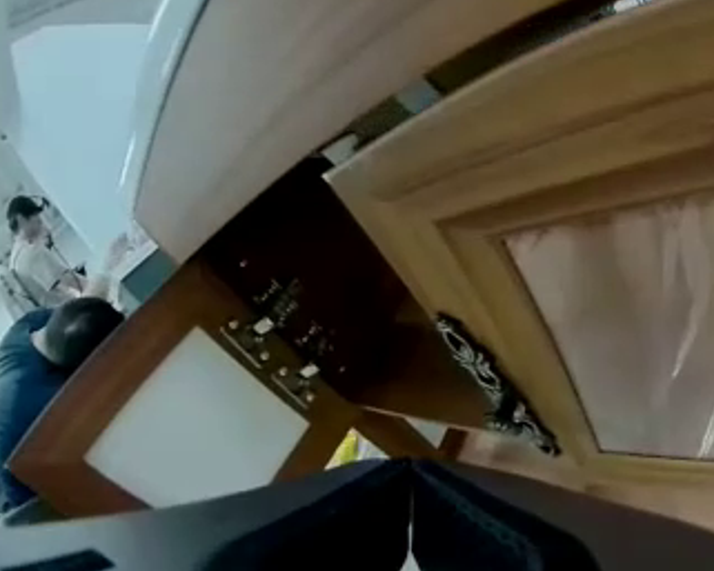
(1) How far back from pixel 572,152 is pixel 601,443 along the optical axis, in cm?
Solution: 9 cm.
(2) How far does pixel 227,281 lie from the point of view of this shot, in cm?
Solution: 36 cm.
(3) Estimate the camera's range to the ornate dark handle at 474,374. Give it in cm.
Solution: 16 cm.
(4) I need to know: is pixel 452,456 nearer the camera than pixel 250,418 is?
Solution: No.
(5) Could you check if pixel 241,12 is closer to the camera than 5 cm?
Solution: No.
